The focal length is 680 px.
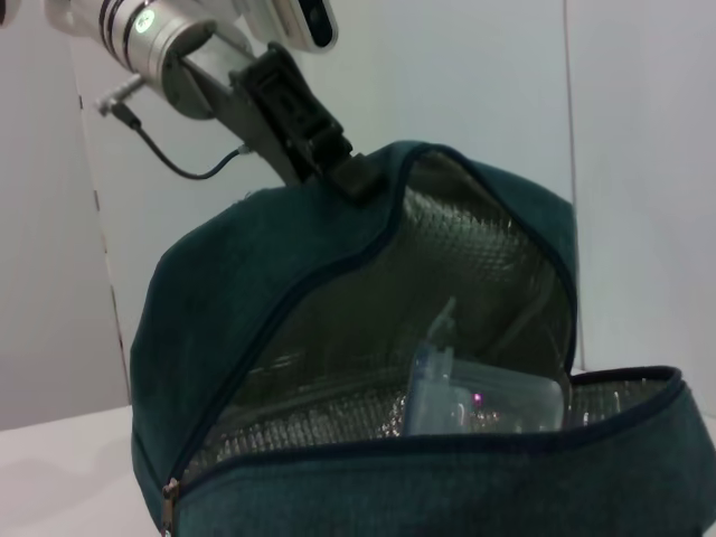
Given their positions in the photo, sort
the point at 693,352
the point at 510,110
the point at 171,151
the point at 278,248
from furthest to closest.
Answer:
the point at 171,151 > the point at 510,110 > the point at 693,352 > the point at 278,248

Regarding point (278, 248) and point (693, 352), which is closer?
point (278, 248)

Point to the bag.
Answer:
[337, 291]

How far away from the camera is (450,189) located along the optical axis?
0.30 metres

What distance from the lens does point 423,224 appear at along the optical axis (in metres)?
0.31

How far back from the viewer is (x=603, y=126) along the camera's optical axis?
1.807ft

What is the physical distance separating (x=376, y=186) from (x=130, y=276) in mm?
1187

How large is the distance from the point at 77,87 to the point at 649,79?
112.5cm

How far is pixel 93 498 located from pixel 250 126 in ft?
1.07

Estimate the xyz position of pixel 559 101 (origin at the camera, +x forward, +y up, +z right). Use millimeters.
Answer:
(589, 146, 168)

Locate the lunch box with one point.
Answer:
(481,396)

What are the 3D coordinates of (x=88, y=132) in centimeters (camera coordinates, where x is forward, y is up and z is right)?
(132.1, 26.7, -53.4)

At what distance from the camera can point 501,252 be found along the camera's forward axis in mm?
311

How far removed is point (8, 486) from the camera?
20.78 inches

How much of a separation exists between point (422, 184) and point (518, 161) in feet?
1.24

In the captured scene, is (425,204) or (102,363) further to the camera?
(102,363)

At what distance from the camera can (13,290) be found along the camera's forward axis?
130.5 cm

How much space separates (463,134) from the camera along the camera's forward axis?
721 mm

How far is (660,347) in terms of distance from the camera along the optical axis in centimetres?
54.7
